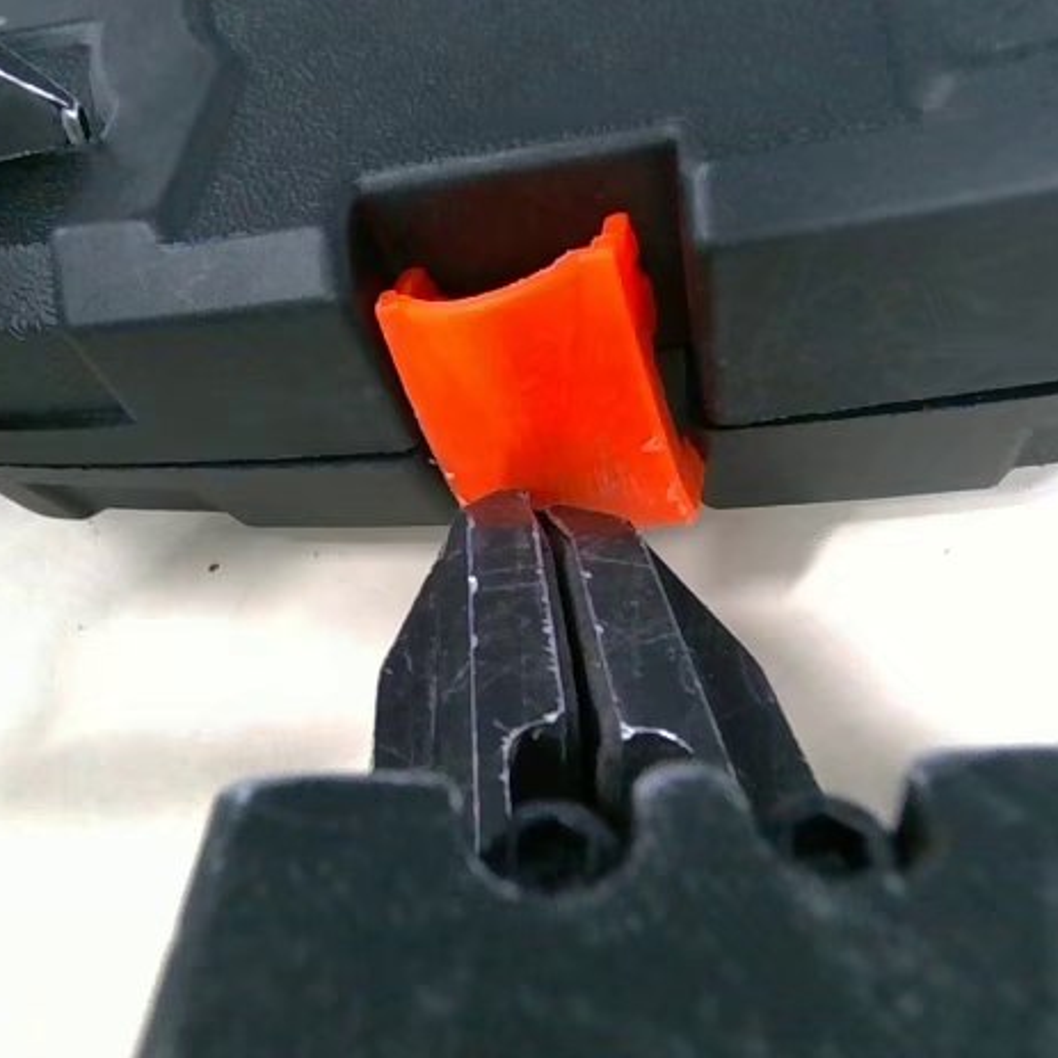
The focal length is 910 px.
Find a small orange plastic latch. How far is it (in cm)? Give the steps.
Location: (533, 385)
Edge pixels: (425, 433), (655, 365)
Size in pixels = sqrt((655 - 425)^2 + (433 - 365)^2) = 240 px
Real size: about 2.7 cm
Depth = focal length * real size / size in pixels = 910 * 2.7 / 240 = 10.2 cm
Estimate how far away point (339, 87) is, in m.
0.111
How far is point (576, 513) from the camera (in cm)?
10.1
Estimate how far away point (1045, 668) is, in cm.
10.9
